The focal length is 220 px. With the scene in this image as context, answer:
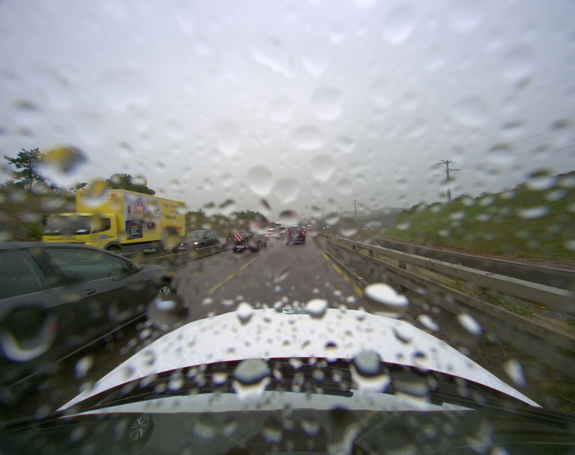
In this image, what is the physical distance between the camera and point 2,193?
1993 centimetres

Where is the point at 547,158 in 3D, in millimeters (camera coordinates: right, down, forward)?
(1936, -506, 1629)

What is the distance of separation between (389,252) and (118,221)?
1339 cm

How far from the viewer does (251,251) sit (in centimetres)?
1284

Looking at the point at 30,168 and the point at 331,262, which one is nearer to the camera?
the point at 331,262

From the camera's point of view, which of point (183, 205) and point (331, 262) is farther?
point (183, 205)

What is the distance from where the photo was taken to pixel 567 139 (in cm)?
170

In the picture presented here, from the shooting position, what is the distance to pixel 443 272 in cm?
326

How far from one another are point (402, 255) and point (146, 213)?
14.2m

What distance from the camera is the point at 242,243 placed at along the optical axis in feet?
41.9

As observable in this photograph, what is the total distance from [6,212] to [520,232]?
30.0 m

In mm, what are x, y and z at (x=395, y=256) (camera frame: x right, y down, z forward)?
(2317, 659, 4795)

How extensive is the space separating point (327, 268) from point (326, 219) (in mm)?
16885

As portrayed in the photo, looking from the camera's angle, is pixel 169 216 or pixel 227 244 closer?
pixel 227 244

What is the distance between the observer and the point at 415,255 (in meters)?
4.04

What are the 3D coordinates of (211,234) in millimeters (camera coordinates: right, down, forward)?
(-4623, 485, 12349)

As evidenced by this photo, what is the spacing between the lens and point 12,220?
1731 centimetres

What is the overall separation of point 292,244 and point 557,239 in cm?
1727

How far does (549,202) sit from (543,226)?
0.62ft

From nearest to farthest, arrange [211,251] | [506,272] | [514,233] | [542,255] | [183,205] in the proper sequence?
[542,255] < [514,233] < [506,272] < [211,251] < [183,205]

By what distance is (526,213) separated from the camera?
176 centimetres

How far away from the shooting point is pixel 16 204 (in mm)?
19498

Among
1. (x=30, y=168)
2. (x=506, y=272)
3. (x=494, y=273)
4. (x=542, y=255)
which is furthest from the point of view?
(x=30, y=168)
